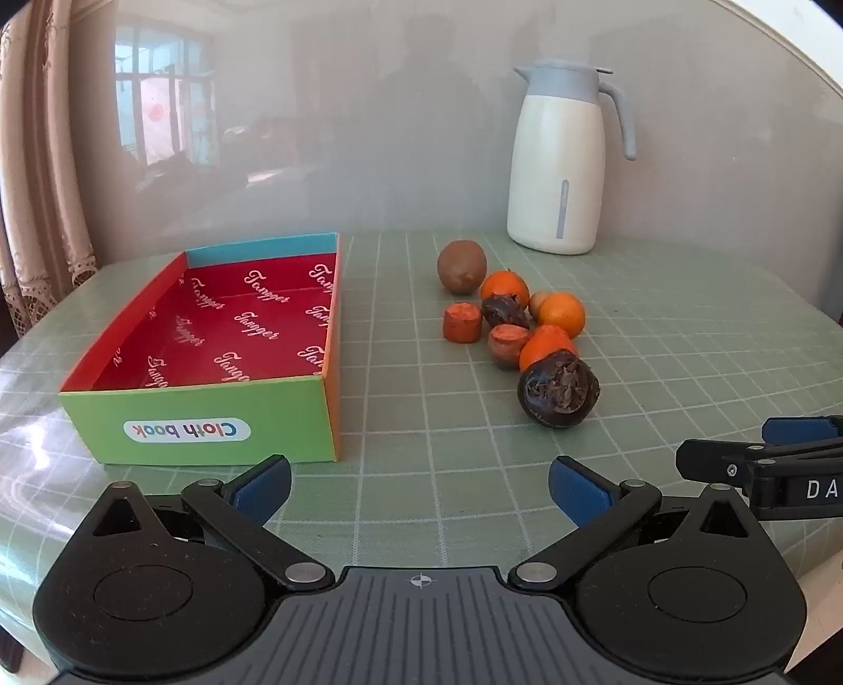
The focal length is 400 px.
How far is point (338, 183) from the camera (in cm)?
52.2
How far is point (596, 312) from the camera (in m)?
0.356
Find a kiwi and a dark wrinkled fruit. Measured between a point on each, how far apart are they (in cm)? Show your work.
Kiwi: at (461, 265), depth ≈ 34.8 cm
Dark wrinkled fruit: at (557, 389), depth ≈ 21.0 cm
Offset in the image plane ≈ 11.1 cm
Depth offset = 34.8 − 21.0 = 13.8 cm
Distance = √(offset in the image plane² + depth offset²) = √(11.1² + 13.8²) = 17.7 cm
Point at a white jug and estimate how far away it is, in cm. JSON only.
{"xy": [560, 141], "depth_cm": 39.4}
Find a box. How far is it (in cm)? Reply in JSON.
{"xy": [217, 367], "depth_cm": 26.7}
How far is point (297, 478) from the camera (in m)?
0.196
